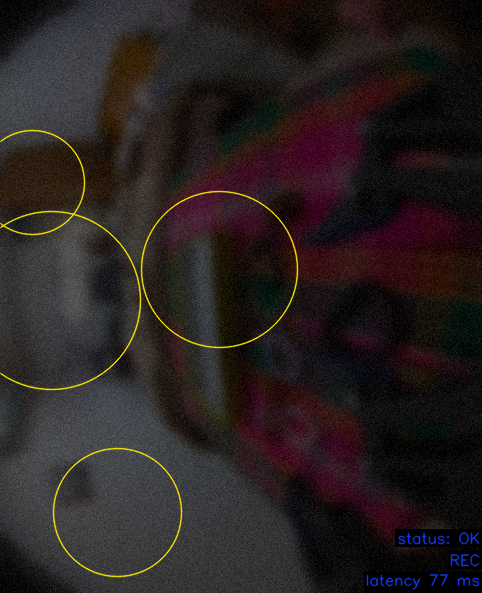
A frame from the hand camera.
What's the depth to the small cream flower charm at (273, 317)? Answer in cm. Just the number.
22.3
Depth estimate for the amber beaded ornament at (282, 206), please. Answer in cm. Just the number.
19.7
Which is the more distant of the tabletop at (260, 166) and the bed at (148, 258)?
bed
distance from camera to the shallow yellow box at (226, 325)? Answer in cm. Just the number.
28.6
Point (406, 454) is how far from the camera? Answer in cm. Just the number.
4.6
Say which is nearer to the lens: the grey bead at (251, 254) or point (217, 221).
grey bead at (251, 254)
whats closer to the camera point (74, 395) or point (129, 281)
point (129, 281)
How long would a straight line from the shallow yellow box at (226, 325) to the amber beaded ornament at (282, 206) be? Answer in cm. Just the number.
16.0
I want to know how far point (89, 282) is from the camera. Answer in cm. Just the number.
248.6
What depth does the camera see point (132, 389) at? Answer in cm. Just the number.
224.6
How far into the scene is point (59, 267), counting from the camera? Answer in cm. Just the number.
221.6
